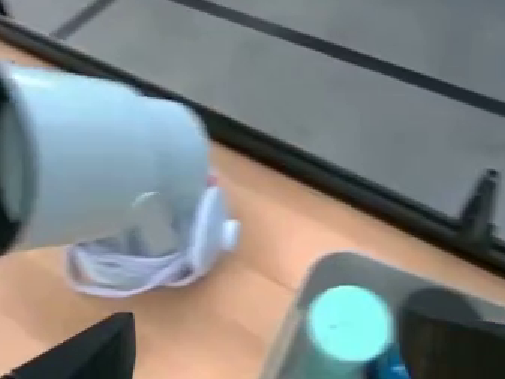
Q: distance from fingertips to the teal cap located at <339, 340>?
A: 6.2 in
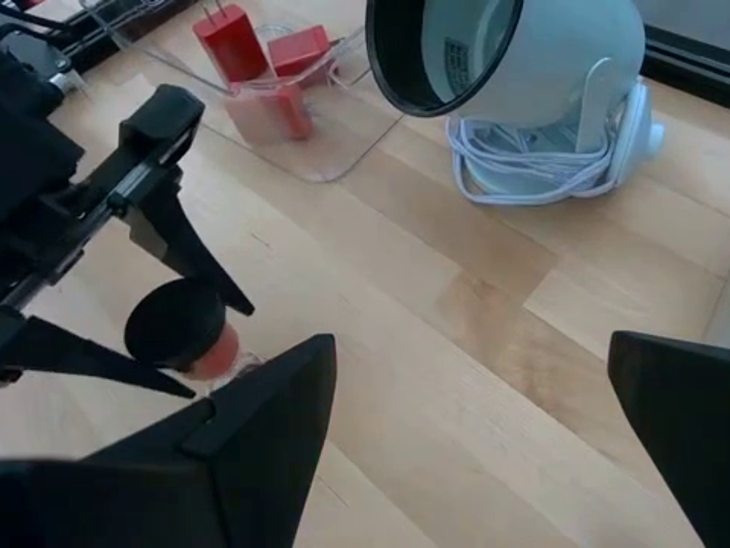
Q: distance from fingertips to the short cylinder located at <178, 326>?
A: 6.9 in
